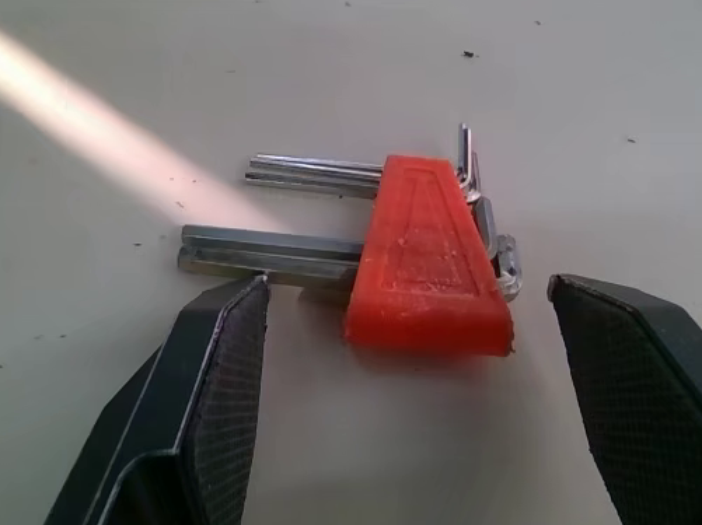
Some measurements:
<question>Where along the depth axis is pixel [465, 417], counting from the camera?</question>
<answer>0.099 metres.</answer>
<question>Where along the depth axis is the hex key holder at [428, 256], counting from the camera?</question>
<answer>0.099 metres.</answer>
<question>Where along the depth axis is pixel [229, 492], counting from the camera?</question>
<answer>0.069 metres.</answer>
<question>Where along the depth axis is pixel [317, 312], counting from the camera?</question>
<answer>0.109 metres.</answer>
